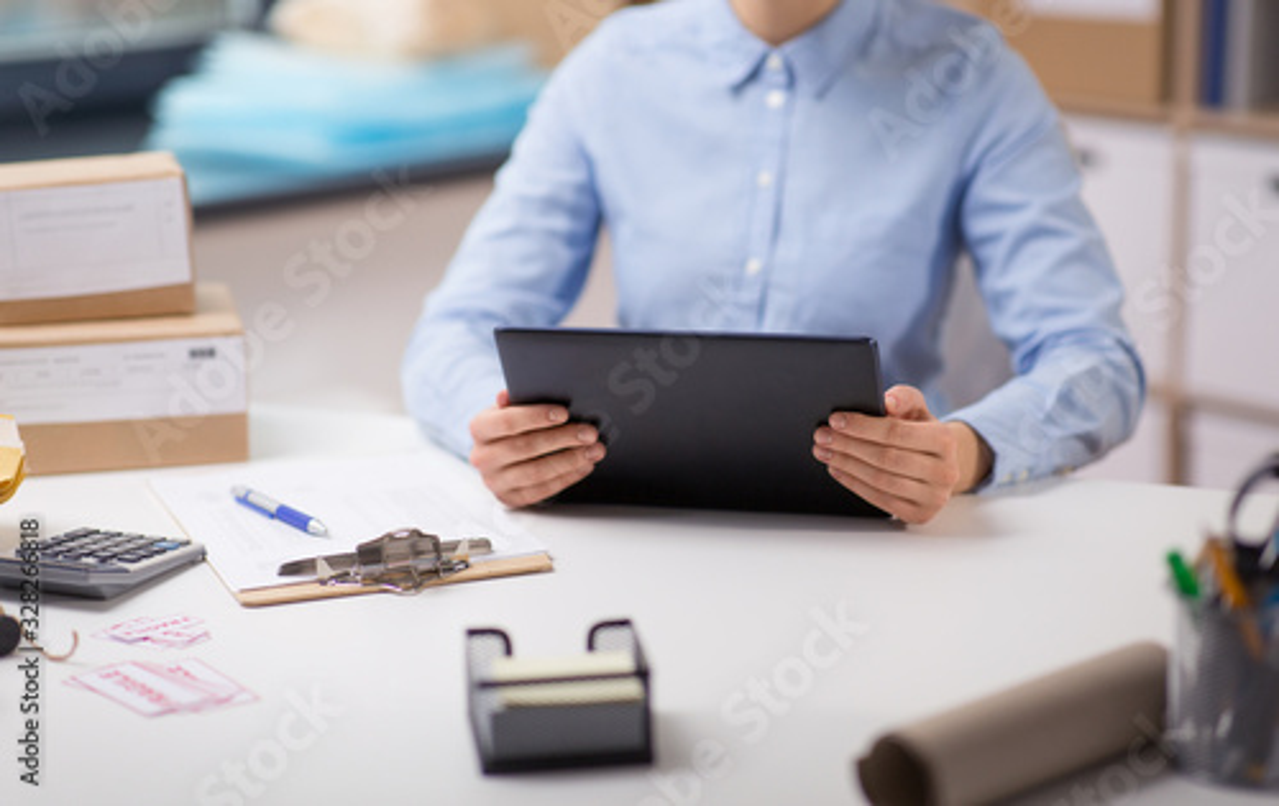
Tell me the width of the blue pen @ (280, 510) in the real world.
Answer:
0.01 m
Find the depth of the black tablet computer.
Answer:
1.81 m
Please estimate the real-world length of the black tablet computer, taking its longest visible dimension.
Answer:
0.26 m
